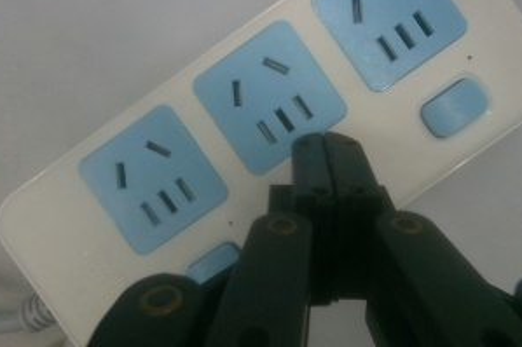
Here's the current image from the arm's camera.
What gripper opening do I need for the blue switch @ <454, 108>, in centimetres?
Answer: 1.2
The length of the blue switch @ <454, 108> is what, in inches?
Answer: 0.8
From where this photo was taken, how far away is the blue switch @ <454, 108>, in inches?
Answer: 4.3
